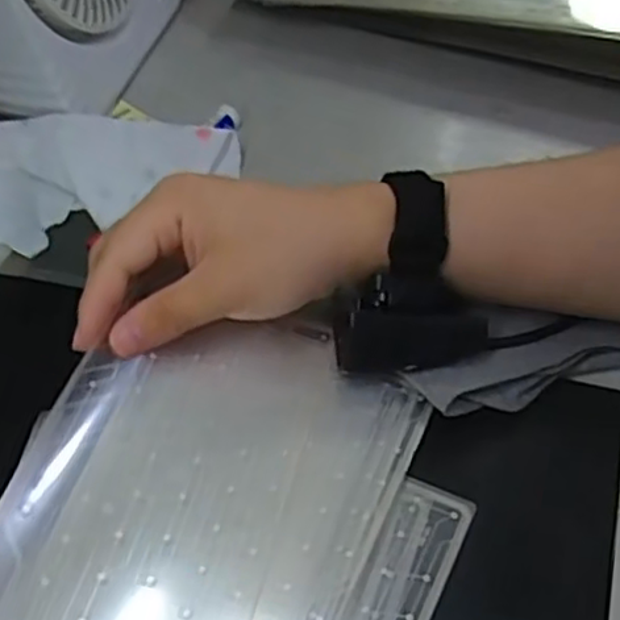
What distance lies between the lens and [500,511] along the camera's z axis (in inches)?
13.90

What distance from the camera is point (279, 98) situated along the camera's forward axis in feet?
1.958

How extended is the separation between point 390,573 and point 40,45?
1.223 ft

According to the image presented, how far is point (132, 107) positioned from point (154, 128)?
0.085 meters

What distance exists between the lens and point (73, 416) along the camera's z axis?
1.157 feet

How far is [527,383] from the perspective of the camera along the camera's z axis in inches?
15.06

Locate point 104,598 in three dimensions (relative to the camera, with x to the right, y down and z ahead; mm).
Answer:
(-82, 116, 320)

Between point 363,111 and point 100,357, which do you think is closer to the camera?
point 100,357

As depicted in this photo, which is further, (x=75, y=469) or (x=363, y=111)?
(x=363, y=111)

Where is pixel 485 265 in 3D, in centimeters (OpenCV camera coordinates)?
(8.4, -2.1, 38.2)

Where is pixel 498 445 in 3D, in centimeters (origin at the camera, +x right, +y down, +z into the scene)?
(9.0, 6.5, 37.2)

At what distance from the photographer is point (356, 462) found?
362mm

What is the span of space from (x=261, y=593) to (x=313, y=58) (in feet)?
1.350

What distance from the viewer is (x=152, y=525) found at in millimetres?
339

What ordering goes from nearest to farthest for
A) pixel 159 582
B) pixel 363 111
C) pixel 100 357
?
pixel 159 582 < pixel 100 357 < pixel 363 111

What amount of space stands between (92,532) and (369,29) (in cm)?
42.9

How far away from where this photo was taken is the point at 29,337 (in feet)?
1.540

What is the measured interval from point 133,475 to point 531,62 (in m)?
0.408

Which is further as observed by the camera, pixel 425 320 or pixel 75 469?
pixel 425 320

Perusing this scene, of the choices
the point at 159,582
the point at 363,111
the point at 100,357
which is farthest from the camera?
the point at 363,111

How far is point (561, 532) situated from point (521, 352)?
0.311 feet

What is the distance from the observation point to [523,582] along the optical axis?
0.331m

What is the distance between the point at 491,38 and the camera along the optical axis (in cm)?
57.0
